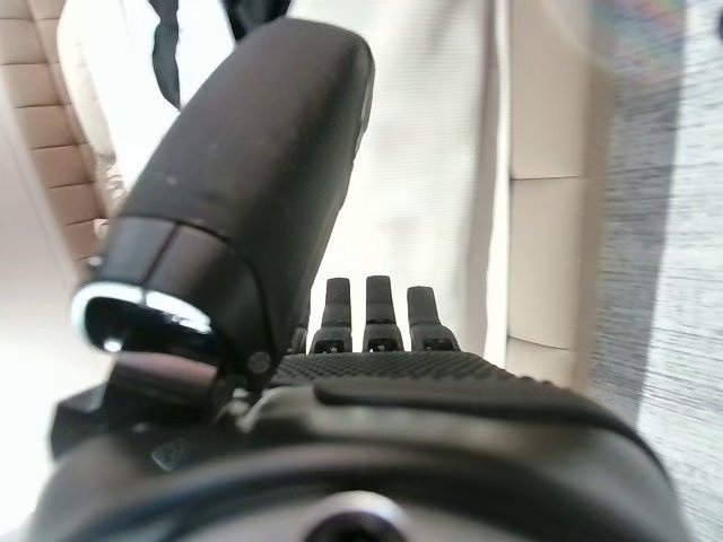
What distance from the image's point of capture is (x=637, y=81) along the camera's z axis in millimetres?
507

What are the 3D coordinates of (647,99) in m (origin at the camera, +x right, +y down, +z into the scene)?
(0.470, -0.251, 0.508)

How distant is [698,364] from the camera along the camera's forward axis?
22.50 inches

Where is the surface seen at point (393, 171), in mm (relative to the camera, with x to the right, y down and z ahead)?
(67, -108, 381)

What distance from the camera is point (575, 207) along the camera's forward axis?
416 millimetres

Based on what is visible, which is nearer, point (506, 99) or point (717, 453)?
point (506, 99)

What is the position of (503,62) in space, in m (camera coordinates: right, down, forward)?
(0.196, -0.236, 0.396)

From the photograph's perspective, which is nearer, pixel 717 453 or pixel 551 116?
pixel 551 116

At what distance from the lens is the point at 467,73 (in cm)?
37.1

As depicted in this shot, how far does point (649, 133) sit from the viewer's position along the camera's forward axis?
20.57 inches

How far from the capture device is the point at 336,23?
342mm

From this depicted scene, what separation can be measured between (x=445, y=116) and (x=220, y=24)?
0.868 feet

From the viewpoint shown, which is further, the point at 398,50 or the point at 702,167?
the point at 702,167

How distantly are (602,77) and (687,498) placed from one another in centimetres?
83.1

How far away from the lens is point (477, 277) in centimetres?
47.3

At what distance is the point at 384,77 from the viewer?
35.2 cm

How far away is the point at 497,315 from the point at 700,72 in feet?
1.40

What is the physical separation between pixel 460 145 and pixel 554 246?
0.613 ft

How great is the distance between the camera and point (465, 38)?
361 millimetres

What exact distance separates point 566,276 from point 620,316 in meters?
0.30

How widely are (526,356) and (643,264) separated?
0.29 metres
